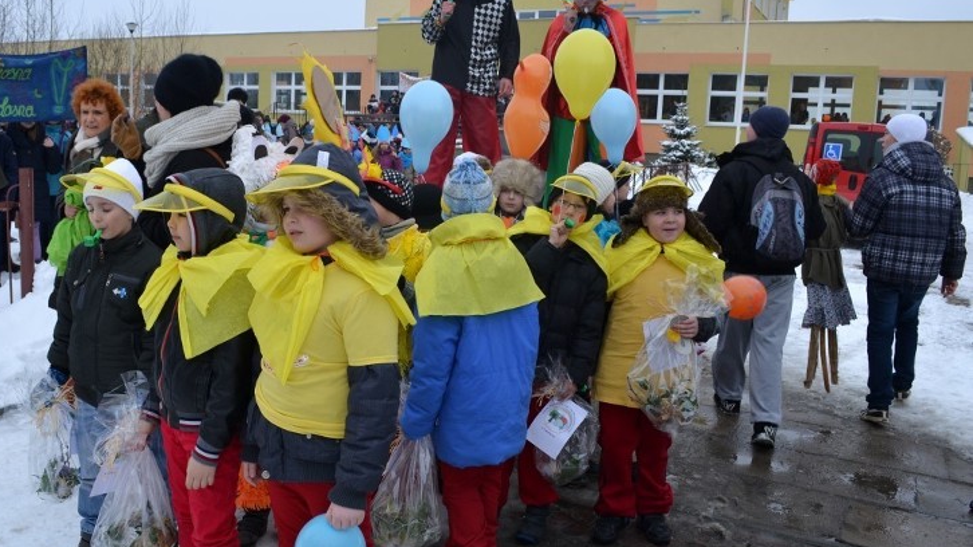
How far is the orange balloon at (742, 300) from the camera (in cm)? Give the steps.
Endpoints: (744, 274), (744, 320)
Real span: about 23.6 cm
Span in pixels = 320 - 274 = 46 px
Focal length: about 830 px
Depth = focal length * real span / span in pixels = 830 * 23.6 / 46 = 425.8 cm
